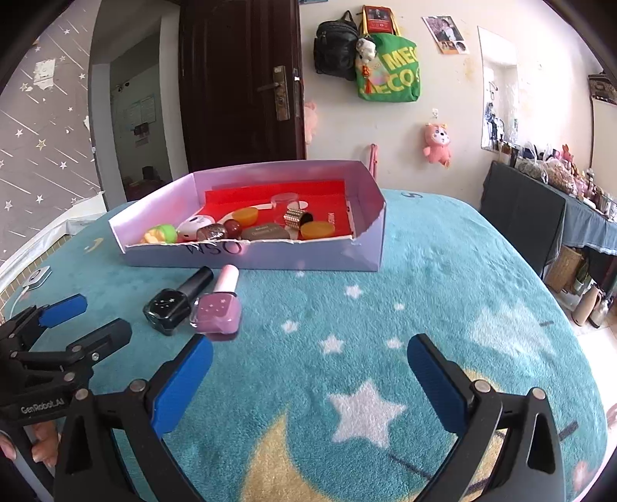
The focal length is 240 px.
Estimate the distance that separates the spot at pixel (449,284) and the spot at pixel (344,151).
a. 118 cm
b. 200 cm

a. 118 cm

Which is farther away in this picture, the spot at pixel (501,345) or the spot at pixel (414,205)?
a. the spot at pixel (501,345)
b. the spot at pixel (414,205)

b. the spot at pixel (414,205)

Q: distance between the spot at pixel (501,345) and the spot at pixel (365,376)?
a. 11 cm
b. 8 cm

a. 11 cm

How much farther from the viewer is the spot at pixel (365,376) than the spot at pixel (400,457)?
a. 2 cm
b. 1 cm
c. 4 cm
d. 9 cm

c. 4 cm

